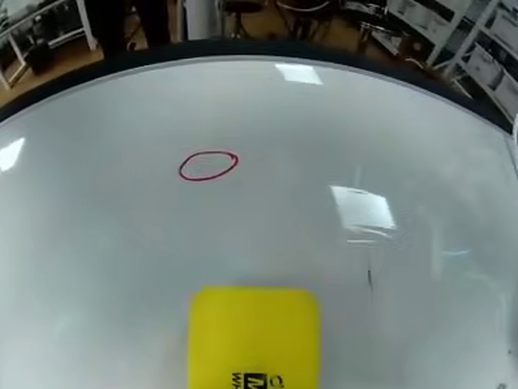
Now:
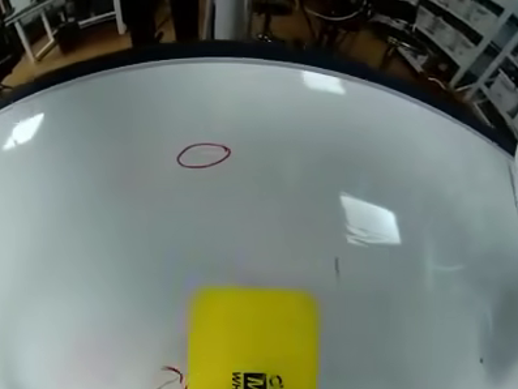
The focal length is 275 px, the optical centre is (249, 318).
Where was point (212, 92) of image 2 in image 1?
[195, 95]
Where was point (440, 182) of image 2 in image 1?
[437, 165]
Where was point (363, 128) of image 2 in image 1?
[354, 118]
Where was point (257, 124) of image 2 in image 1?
[246, 124]
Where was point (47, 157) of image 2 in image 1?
[31, 180]
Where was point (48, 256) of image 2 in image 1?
[44, 285]
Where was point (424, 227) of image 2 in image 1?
[429, 214]
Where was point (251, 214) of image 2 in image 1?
[252, 219]
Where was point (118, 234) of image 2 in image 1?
[114, 254]
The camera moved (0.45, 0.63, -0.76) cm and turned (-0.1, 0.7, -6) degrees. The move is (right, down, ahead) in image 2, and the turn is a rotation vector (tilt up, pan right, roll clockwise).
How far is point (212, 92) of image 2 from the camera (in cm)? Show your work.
Same point in image 1: (195, 95)
Lens distortion: too large to triangulate
Estimated depth ≈ 17.5 cm
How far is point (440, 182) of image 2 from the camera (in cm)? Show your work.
Same point in image 1: (437, 165)
Lens distortion: too large to triangulate
Estimated depth ≈ 18.3 cm
